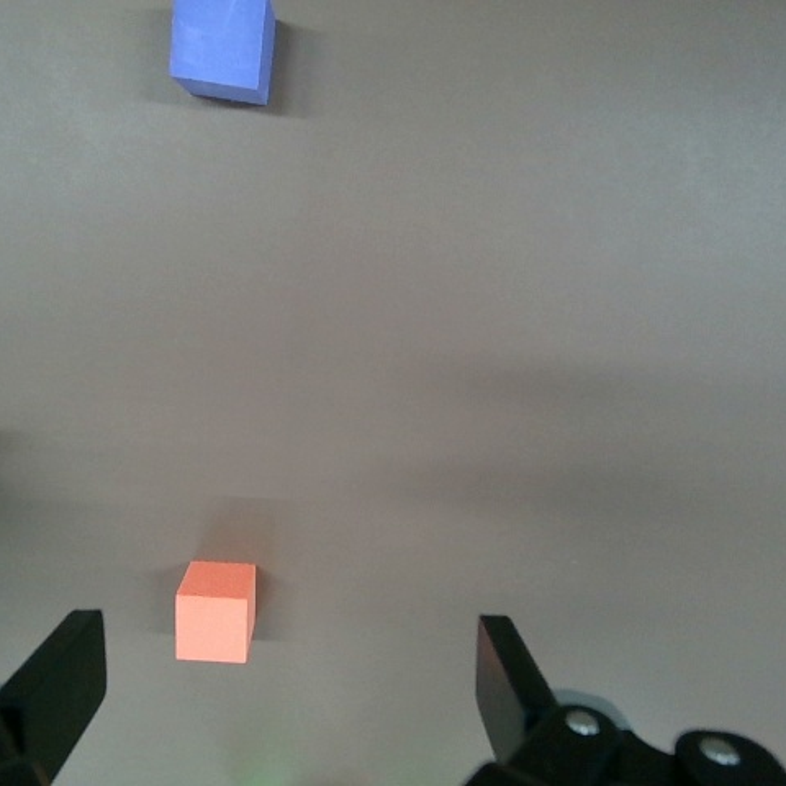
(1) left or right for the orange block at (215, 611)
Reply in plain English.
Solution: From the hand's current position, the orange block at (215, 611) is to the left.
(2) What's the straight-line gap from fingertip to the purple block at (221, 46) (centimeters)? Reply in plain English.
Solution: The purple block at (221, 46) lies roughly 38.8 centimeters from the fingertips.
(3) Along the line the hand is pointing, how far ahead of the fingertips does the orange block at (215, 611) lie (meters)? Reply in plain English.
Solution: The remaining forward travel before the fingers are even with the orange block at (215, 611) is 0.351 meters.
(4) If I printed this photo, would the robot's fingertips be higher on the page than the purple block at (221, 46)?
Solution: No.
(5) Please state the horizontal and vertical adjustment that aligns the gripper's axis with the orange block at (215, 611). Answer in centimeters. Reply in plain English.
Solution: In the end effector's frame, pointing the fingers straight at the orange block at (215, 611) calls for a shift of 8.9 centimeters to the left and 16.3 centimeters down.
